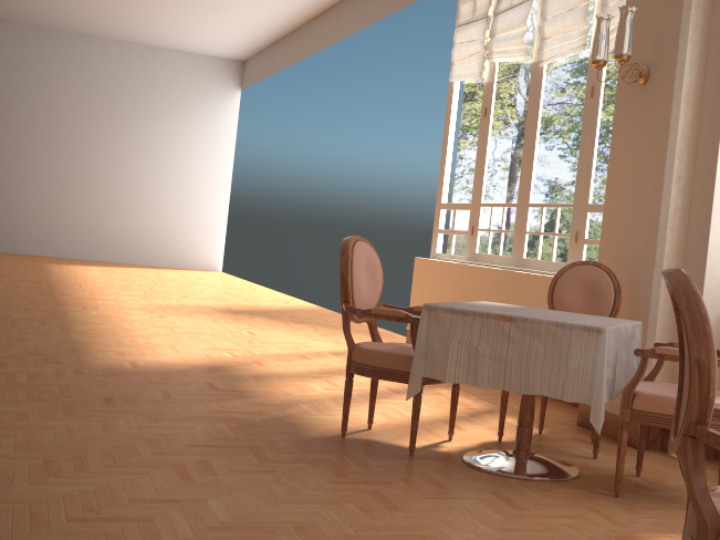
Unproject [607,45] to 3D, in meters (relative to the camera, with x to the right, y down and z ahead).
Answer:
(1.33, -1.20, 5.16)

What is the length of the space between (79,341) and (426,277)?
3.09 metres

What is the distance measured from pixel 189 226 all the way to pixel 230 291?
17.2 feet

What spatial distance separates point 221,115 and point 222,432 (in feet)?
48.4

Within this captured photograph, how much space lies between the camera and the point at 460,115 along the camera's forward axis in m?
8.67

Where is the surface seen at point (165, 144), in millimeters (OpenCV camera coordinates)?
(-3575, -2315, 18276)

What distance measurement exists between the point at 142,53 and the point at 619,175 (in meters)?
14.2

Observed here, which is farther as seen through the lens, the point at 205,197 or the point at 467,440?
the point at 205,197

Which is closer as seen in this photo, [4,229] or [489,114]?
[489,114]

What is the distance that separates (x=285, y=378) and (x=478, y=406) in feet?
3.99

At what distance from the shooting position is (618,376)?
13.3ft

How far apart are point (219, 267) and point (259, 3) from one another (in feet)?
20.9

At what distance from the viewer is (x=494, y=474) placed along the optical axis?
4.08 meters

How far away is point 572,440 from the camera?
5006 millimetres

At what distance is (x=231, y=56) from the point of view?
1829 cm

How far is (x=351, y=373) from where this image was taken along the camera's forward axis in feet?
14.8

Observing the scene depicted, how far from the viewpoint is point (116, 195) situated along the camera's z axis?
18063 mm

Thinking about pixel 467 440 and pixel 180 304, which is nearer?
pixel 467 440

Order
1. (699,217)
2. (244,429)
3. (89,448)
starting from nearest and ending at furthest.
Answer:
(89,448) < (244,429) < (699,217)

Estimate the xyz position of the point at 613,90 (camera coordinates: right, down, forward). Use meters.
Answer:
(1.67, -1.19, 6.36)

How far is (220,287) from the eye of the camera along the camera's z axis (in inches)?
563

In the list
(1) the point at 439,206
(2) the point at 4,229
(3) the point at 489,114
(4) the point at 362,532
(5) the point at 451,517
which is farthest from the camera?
(2) the point at 4,229

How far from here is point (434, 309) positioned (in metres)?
4.07
